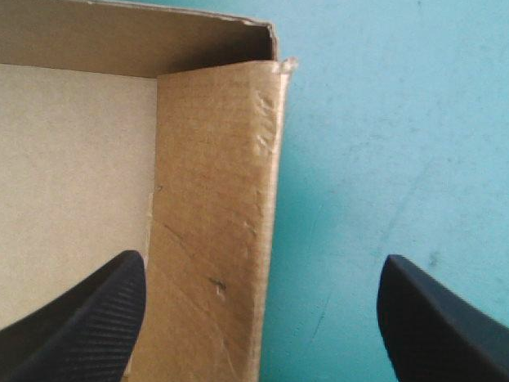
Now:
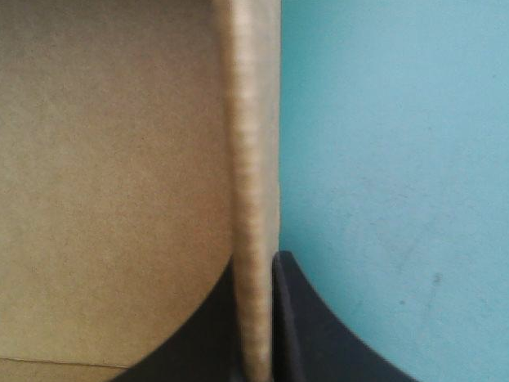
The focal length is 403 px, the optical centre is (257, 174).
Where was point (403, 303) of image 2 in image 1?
hidden
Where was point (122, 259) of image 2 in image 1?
out of view
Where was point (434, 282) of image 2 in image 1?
[434, 270]
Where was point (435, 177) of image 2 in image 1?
[426, 97]
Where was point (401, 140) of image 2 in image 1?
[365, 34]
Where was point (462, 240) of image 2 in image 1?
[473, 197]
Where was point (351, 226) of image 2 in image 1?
[298, 204]
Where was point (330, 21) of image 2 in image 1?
out of view
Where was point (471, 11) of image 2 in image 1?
out of view
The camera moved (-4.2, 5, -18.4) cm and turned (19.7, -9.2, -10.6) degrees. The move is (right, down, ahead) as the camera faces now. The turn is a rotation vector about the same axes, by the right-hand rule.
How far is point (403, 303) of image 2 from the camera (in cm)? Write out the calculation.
Same point in image 1: hidden, so can't triangulate
Depth ≈ 36.3 cm
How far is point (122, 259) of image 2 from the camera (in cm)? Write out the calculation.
Same point in image 1: out of view, so can't triangulate
Depth ≈ 17.8 cm
